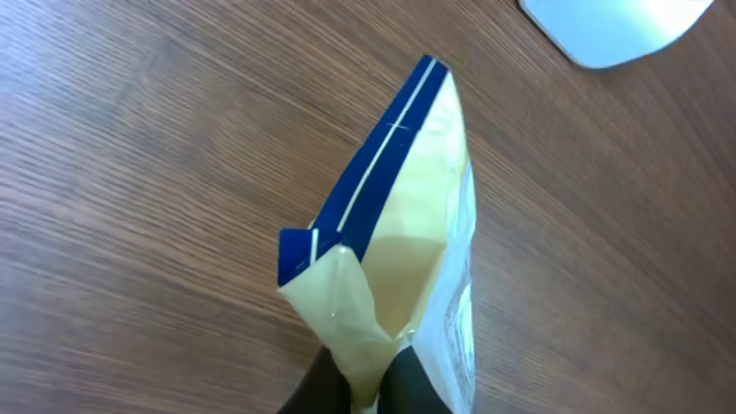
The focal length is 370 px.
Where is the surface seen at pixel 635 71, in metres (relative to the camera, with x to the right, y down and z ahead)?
(0.204, -0.104, 0.283)

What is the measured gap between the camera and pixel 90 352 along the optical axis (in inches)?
6.86

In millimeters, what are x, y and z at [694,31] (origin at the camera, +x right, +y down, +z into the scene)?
(264, -143, 301)

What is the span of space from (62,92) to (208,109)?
57 mm

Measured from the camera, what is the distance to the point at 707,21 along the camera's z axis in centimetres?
30.5

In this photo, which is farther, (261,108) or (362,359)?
(261,108)

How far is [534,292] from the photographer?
10.91 inches

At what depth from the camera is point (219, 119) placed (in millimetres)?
181

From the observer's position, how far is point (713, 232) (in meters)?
0.356

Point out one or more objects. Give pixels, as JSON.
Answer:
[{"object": "blue-and-cream pouch", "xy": [403, 243]}]

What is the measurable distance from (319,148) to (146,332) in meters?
0.126

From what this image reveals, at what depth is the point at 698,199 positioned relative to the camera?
33.9 cm

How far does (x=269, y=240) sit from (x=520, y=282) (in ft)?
0.595

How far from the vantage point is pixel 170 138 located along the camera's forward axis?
174mm

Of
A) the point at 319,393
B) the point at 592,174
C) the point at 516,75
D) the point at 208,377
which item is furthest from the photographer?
the point at 592,174

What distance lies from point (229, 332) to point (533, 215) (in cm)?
21.2

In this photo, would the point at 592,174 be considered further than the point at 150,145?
Yes

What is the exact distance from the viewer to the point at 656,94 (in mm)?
295
